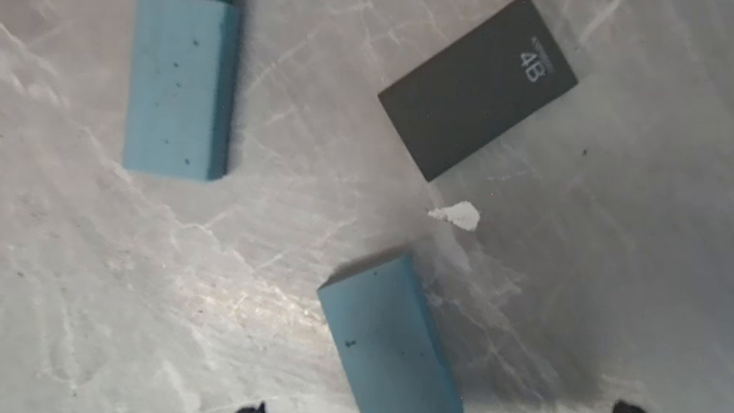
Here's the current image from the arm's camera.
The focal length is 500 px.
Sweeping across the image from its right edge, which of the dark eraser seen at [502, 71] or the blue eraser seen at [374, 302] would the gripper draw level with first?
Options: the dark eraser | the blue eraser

the dark eraser

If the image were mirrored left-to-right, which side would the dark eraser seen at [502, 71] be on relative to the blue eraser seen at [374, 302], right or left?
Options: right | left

left

